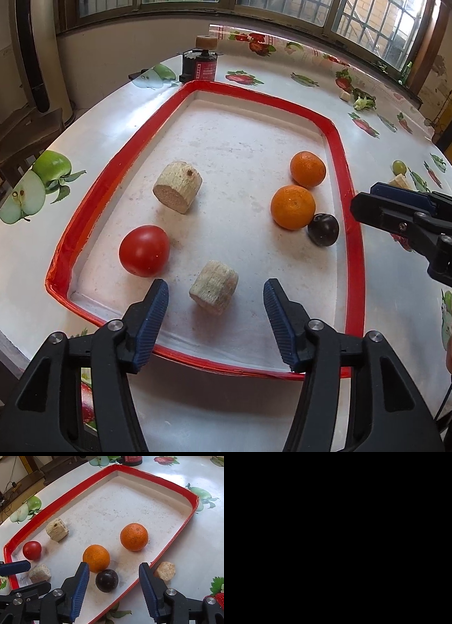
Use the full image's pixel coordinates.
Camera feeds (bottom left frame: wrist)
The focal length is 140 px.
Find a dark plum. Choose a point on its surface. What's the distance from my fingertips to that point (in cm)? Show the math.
Where the fingertips would meet: pixel (114, 568), depth ≈ 12.9 cm
Dark plum: pixel (106, 581), depth ≈ 14.5 cm
Forward = object depth - fingertip depth = 14.5 - 12.9 = 1.6 cm
Right of the fingertips ≈ -0.8 cm
Down from the fingertips ≈ 1.9 cm
Total distance = sqrt(forward^2 + right^2 + down^2) = sqrt(1.6^2 + (-0.8)^2 + 1.9^2) = 2.6 cm
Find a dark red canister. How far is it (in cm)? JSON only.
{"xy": [130, 456], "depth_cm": 31.7}
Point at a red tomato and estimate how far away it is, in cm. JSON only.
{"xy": [32, 550], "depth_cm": 18.8}
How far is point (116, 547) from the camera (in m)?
0.20
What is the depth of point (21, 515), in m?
0.28
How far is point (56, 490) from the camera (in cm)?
31.2
